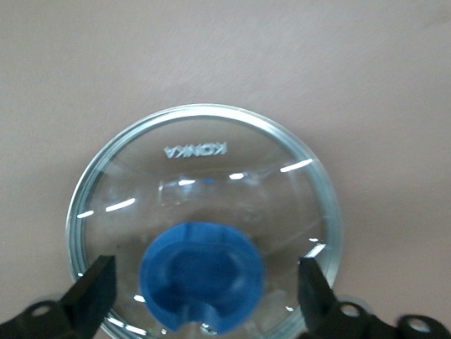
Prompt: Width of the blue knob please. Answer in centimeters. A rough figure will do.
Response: 7 cm.

